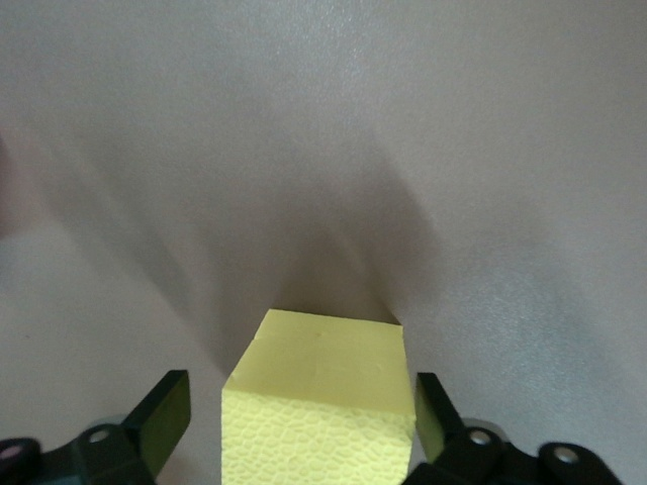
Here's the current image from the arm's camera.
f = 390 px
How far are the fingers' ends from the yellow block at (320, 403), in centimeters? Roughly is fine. 5
